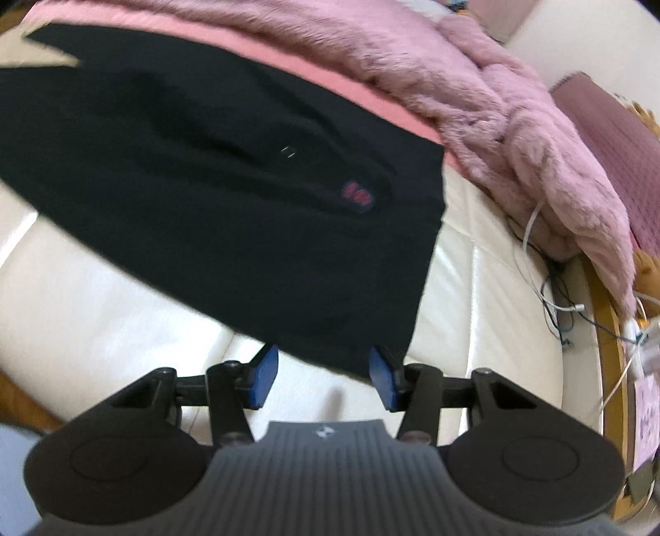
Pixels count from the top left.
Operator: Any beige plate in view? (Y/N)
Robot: N.
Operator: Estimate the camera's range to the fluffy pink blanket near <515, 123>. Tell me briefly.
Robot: It's roughly 36.3 cm from the lens.
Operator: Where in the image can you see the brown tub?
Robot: The camera can't see the brown tub from here.
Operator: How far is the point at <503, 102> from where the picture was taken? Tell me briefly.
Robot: That's 40.5 cm.
